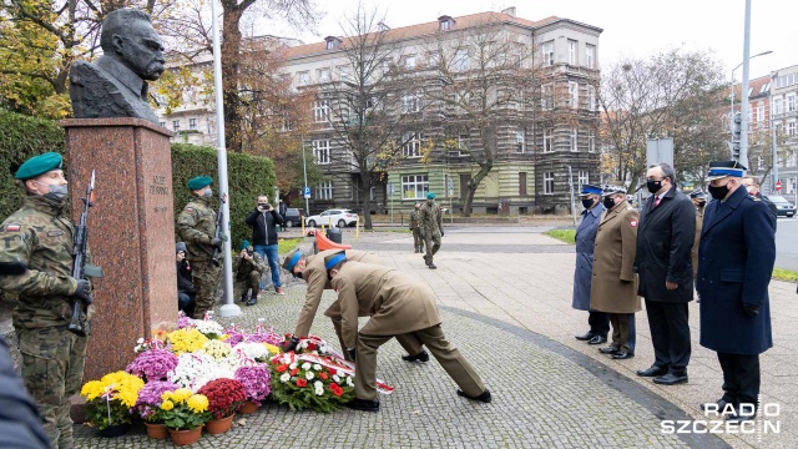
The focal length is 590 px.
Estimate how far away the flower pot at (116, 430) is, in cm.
442.2
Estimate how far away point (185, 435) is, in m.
4.246
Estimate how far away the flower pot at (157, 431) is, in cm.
435.5
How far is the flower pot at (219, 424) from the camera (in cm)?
444.1
